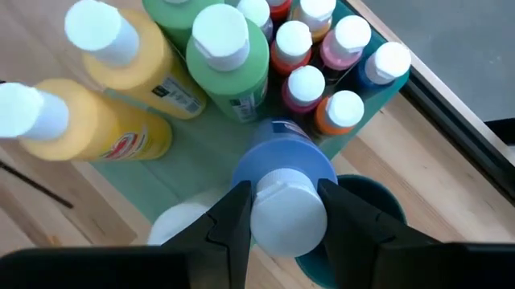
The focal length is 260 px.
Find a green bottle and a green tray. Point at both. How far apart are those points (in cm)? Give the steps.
Green bottle: at (228, 44), depth ~ 12.7 cm
Green tray: at (156, 183), depth ~ 28.9 cm
Offset in the image plane ~ 13.7 cm
Depth offset = 28.9 - 12.7 = 16.2 cm
Distance = sqrt(offset in the image plane**2 + depth offset**2) = sqrt(13.7**2 + 16.2**2) = 21.2 cm
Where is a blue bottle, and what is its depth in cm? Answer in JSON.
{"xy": [283, 164], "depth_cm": 11.0}
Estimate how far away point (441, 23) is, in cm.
117.2
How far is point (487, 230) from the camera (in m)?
0.285
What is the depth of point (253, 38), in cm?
15.0
